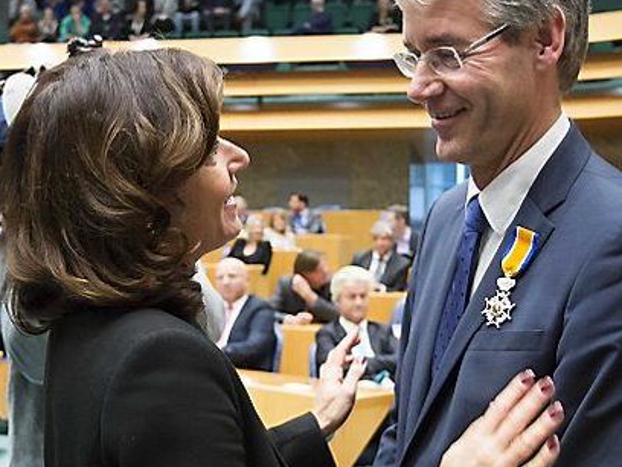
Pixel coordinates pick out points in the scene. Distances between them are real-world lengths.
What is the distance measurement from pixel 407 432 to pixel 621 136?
1621 centimetres

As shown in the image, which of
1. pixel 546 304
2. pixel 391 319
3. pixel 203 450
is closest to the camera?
pixel 203 450

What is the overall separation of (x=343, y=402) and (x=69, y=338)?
1.70 ft

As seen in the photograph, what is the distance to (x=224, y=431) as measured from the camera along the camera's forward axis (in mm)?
892

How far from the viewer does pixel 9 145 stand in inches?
40.0

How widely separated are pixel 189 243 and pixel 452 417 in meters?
0.39

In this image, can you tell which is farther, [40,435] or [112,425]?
[40,435]

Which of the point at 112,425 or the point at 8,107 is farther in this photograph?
the point at 8,107

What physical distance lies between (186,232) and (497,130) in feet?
1.46

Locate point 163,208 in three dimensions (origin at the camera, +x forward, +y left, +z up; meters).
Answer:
(0.99, 0.15, 0.03)

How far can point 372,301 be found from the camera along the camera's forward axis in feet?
21.5

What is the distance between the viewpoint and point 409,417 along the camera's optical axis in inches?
52.2

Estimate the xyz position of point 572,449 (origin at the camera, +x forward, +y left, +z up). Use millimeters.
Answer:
(1066, -267, -225)

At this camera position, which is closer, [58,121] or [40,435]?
[58,121]

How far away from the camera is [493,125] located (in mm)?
1264

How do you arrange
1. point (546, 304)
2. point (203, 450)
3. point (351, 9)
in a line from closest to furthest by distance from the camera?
point (203, 450), point (546, 304), point (351, 9)

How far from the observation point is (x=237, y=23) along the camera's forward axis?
54.8ft

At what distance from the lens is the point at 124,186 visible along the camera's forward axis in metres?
0.95

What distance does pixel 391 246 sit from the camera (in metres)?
8.64

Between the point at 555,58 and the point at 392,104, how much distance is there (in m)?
15.2

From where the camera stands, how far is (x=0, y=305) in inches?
65.3

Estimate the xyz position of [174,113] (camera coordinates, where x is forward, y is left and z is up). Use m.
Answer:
(0.98, 0.14, 0.12)

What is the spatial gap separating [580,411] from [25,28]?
5252 millimetres
